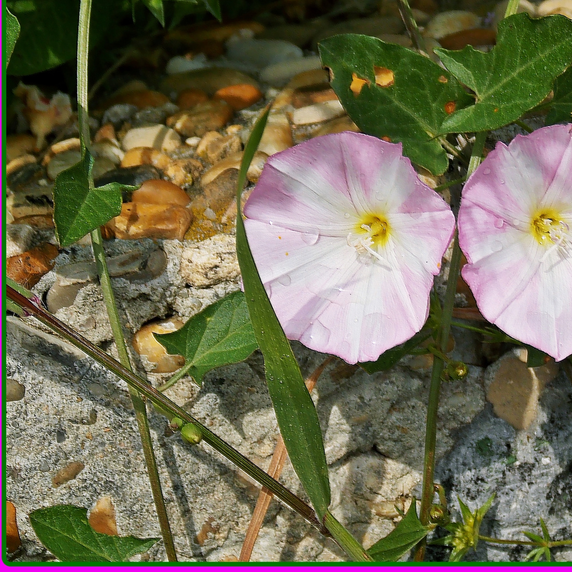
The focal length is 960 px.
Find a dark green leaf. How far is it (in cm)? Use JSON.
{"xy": [284, 366], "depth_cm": 13.6}
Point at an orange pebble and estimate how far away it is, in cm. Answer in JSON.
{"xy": [239, 95], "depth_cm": 18.5}
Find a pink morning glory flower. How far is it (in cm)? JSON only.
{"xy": [565, 237], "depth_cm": 14.8}
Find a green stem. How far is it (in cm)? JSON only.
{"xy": [109, 290], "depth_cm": 15.3}
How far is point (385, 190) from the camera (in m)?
0.142
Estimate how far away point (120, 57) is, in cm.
19.5
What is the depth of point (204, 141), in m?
0.175
